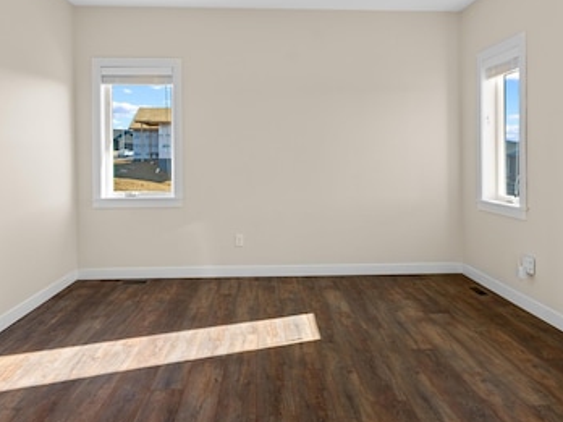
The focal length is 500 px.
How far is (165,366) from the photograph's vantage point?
292 centimetres

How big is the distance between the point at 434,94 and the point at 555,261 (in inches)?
83.7

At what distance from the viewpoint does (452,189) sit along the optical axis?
5.02 metres

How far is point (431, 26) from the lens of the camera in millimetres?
4869

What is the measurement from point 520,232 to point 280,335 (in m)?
2.07

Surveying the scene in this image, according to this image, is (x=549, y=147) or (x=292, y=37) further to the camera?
(x=292, y=37)

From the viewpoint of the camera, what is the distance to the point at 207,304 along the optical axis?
161 inches

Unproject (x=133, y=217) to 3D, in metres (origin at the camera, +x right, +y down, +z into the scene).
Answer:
(-1.44, 0.05, 4.89)

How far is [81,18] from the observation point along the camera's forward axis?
4666mm

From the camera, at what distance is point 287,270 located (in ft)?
16.4

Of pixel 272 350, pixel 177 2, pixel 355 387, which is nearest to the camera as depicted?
pixel 355 387

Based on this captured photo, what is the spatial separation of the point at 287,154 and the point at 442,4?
2066mm

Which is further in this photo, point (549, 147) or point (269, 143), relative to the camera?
point (269, 143)

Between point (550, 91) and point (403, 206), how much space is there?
1873 millimetres

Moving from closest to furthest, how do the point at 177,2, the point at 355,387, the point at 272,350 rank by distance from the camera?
the point at 355,387, the point at 272,350, the point at 177,2

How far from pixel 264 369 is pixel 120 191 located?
2.85 meters

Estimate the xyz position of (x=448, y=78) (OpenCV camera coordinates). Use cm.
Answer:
(169, -135, 493)

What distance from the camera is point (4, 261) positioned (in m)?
3.55

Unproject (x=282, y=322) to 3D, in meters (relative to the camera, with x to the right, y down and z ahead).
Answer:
(0.01, 0.79, 3.65)

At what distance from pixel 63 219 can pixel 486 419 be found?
12.3ft

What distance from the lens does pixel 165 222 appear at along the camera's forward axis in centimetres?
491

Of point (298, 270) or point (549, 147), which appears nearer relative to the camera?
point (549, 147)

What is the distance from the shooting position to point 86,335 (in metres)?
3.43
